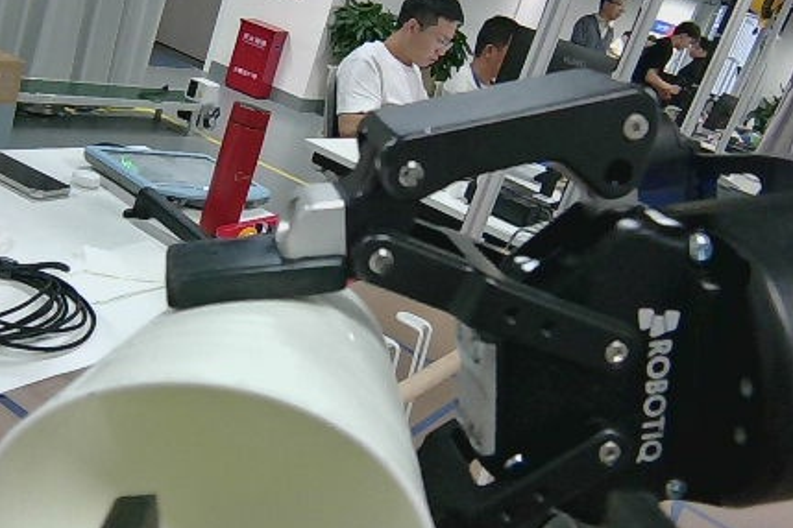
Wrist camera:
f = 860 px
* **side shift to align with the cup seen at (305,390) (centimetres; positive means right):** -1.6
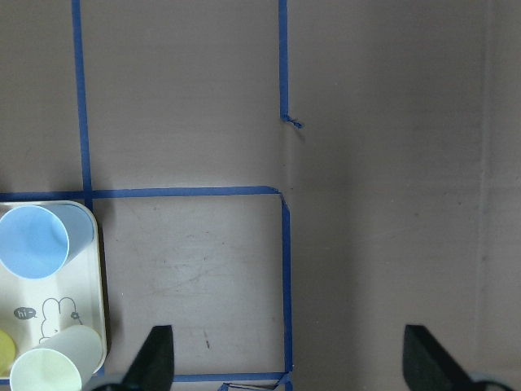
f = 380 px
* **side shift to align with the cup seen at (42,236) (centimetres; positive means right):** -27.4
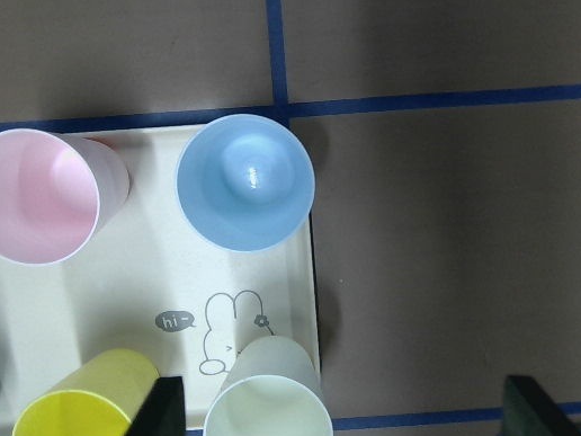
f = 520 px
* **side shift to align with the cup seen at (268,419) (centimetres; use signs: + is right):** -4.2
